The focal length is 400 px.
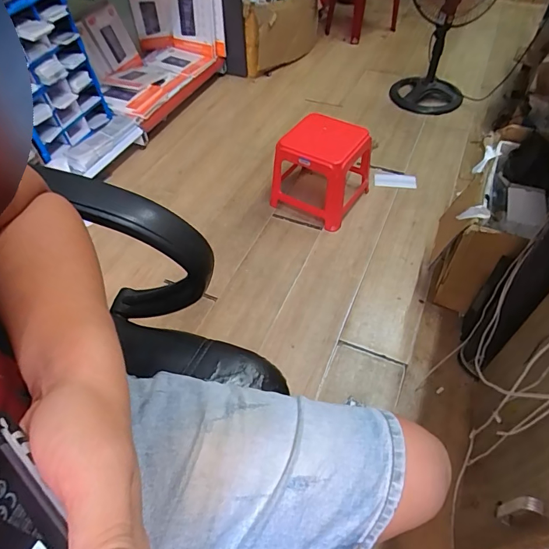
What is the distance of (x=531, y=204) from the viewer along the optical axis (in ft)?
3.34

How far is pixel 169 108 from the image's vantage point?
1.68 m

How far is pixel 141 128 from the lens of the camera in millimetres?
1589

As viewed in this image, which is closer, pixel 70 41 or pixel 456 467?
pixel 456 467

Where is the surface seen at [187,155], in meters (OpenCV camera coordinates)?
(-0.347, -0.475, 1.615)

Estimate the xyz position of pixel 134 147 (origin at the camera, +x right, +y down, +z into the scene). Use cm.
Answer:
(-56.7, -51.5, 163.0)

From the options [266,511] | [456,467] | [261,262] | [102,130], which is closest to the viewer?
[266,511]

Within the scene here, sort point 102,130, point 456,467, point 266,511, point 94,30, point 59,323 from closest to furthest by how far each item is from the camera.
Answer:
point 59,323
point 266,511
point 456,467
point 102,130
point 94,30

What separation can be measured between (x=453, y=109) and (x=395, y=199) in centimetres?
60.0

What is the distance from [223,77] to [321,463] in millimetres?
2025

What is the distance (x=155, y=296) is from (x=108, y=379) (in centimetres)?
36.2

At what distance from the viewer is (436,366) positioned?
3.370 ft

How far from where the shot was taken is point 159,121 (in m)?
1.67

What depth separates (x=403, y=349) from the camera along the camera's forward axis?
1067mm

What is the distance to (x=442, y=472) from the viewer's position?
41.1cm

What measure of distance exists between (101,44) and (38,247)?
1854 mm

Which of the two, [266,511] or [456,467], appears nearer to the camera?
[266,511]

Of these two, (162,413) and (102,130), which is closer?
(162,413)

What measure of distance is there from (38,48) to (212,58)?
2.606 ft

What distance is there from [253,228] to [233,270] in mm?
193

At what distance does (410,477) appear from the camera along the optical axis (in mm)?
390

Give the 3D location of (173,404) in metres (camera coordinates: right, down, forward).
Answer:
(-0.099, 0.128, 0.397)

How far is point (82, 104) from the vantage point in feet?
4.81
